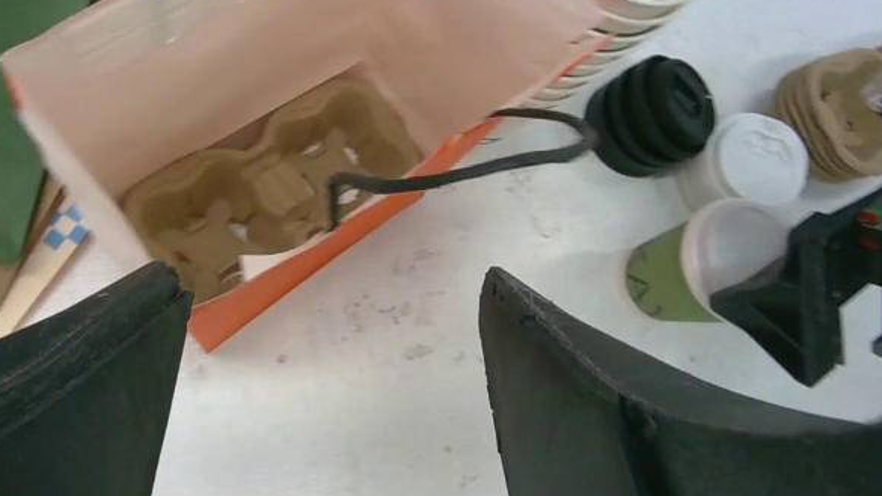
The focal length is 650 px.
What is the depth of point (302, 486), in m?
0.456
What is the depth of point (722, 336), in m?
0.544
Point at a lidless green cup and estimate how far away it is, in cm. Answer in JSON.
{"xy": [706, 255], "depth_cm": 42.9}
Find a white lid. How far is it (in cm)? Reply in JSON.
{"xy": [759, 154], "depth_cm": 53.5}
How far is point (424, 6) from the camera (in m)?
0.373
